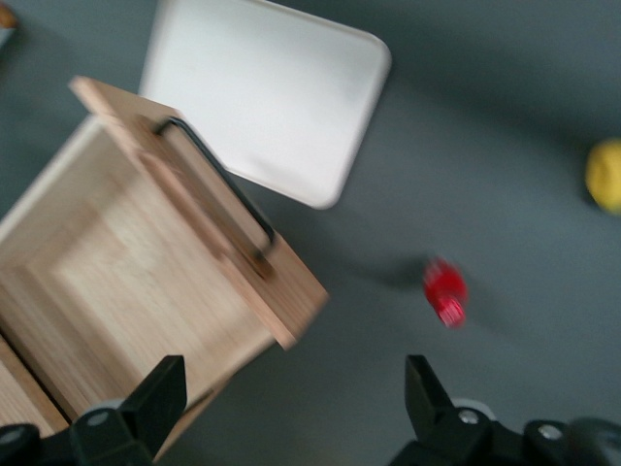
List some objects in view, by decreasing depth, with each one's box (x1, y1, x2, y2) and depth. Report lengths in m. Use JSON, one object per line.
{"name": "white tray", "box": [141, 0, 390, 209], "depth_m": 0.595}
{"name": "red bottle", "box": [424, 259, 468, 327], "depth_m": 0.456}
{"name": "wooden drawer", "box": [0, 78, 327, 418], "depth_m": 0.408}

